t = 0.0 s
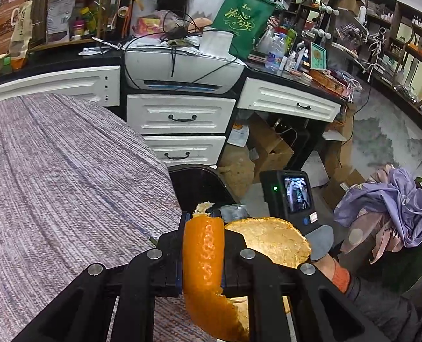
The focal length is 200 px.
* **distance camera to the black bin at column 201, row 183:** 21.3 inches.
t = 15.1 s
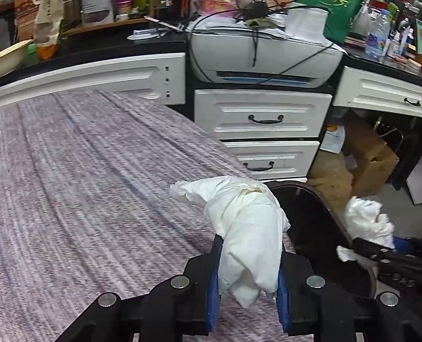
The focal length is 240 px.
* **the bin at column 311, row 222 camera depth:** 18.6 inches.
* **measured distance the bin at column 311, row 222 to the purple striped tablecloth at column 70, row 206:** 17.5 inches.
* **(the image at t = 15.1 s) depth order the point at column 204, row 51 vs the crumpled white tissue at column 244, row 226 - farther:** The point at column 204, row 51.
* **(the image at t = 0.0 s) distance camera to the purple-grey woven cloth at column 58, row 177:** 7.5 inches.
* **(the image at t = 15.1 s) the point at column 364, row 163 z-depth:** 38.1 inches.
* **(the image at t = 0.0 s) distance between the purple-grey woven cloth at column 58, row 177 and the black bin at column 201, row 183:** 15.3 inches.
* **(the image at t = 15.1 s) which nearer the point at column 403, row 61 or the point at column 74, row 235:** The point at column 74, row 235.
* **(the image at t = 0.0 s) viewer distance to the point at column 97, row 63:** 18.5 inches.
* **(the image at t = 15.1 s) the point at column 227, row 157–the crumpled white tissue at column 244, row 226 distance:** 7.0 inches.
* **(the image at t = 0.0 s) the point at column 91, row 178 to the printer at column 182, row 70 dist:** 19.0 inches.
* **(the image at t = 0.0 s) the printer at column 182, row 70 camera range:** 22.0 inches.
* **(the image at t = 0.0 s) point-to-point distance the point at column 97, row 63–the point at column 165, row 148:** 17.5 inches.
